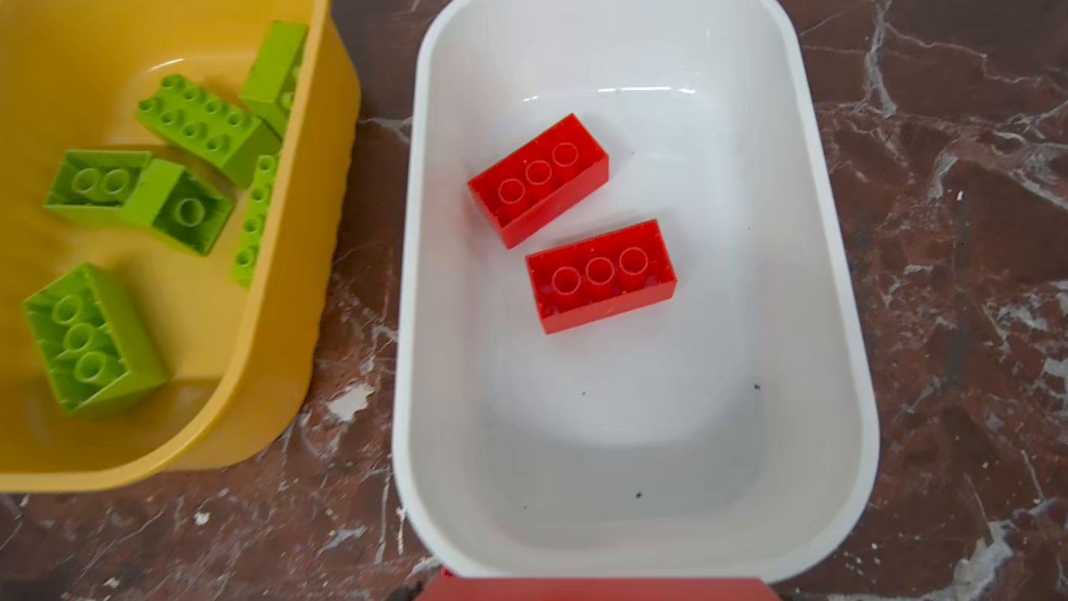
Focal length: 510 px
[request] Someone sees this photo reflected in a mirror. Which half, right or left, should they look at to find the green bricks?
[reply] right
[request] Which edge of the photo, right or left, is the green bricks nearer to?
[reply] left
